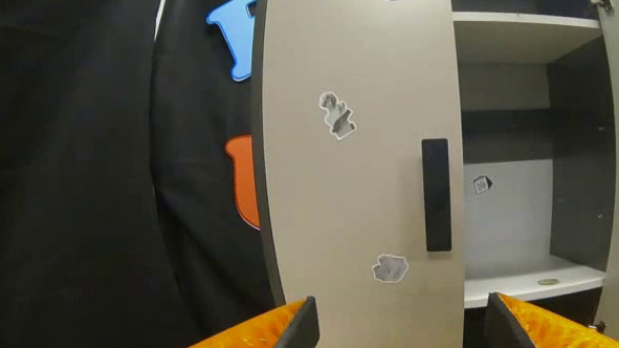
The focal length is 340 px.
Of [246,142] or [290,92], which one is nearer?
[290,92]

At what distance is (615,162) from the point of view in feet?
1.099

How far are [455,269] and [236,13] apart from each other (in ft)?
3.391

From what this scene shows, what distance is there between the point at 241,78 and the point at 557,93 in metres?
0.850

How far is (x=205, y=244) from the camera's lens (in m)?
1.025

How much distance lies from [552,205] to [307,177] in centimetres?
54.3

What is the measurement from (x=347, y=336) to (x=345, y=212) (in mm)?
202

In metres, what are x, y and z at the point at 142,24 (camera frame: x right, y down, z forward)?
(-0.593, -0.520, 0.910)

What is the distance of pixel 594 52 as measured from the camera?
34.3cm

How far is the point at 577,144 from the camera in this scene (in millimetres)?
444

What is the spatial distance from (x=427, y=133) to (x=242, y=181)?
2.338 ft

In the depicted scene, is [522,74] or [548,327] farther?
[522,74]

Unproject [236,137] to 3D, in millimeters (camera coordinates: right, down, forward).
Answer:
(-223, -117, 983)

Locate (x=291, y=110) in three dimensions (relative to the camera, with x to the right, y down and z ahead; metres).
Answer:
(-0.023, -0.085, 0.396)

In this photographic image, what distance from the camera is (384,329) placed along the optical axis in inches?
15.54

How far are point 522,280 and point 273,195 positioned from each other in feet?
1.430

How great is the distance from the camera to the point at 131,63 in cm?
89.5

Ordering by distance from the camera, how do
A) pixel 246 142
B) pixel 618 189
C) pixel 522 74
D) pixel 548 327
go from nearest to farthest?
pixel 548 327 → pixel 618 189 → pixel 522 74 → pixel 246 142

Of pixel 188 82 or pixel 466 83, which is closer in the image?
pixel 466 83

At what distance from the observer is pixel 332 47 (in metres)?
0.378

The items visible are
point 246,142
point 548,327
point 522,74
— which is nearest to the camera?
point 548,327

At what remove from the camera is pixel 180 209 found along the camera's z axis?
1030mm

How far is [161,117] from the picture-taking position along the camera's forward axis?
1.028 meters
